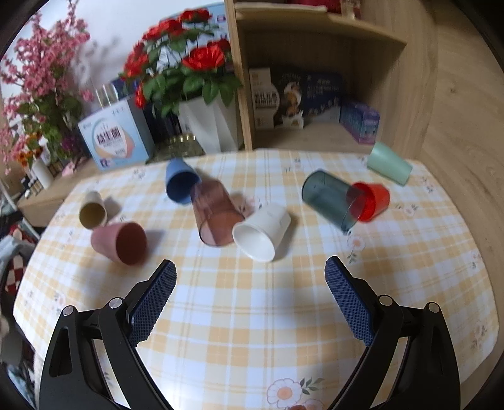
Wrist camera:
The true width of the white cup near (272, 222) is 56 millimetres.
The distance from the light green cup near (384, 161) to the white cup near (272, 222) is 316 millimetres.
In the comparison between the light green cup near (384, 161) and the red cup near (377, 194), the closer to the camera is the red cup.
